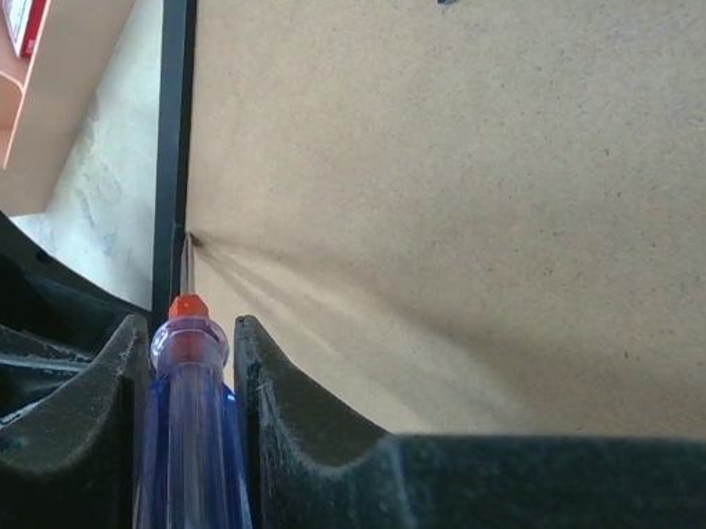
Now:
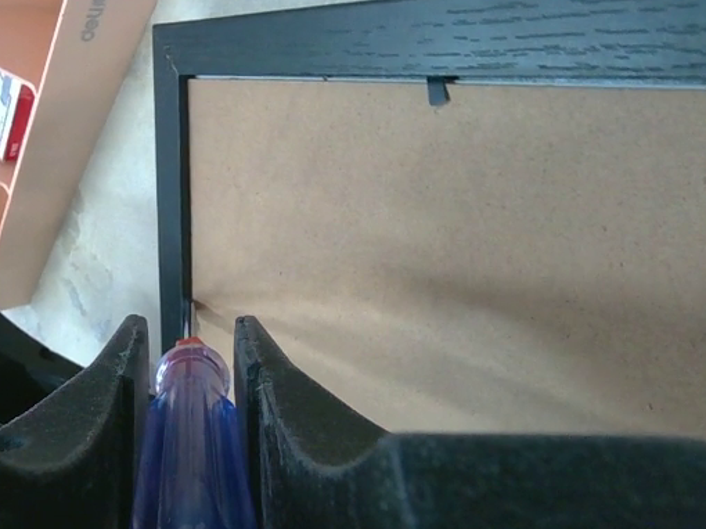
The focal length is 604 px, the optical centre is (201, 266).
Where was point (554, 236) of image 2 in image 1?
[551, 158]
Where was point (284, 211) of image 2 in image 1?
[280, 121]
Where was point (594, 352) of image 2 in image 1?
[575, 291]
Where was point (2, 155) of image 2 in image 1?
[18, 52]
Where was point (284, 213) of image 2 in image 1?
[280, 124]
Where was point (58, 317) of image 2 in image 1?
[69, 228]
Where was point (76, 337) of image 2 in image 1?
[84, 249]
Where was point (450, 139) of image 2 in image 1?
[455, 43]
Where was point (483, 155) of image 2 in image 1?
[488, 63]
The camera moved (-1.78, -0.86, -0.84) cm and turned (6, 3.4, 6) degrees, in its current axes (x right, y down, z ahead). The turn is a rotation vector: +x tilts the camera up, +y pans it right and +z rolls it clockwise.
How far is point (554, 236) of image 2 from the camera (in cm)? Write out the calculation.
In image 1: (551, 158)
Lens distortion: small
Corrected for the turn = (551, 158) rotated by (-6, -3.4, -6) degrees = (491, 192)
Disparity in x = 491 - 554 = -63 px
Pixels from centre = 491 - 201 = 290 px
Depth = (focal length * move right - pixels from centre * move ahead) / disparity = (604 * (-1.78) - 290 * (-0.84)) / (-63) = (-1075.12 - (-243.6)) / (-63) = -831.52 / (-63) = 13.2 cm
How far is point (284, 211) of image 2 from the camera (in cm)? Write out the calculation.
In image 1: (280, 121)
Lens distortion: small
Corrected for the turn = (280, 121) rotated by (-6, -3.4, -6) degrees = (231, 182)
Disparity in x = 231 - 284 = -53 px
Pixels from centre = 231 - 201 = 30 px
Depth = (focal length * move right - pixels from centre * move ahead) / disparity = (604 * (-1.78) - 30 * (-0.84)) / (-53) = (-1075.12 - (-25.2)) / (-53) = -1049.92 / (-53) = 19.8 cm
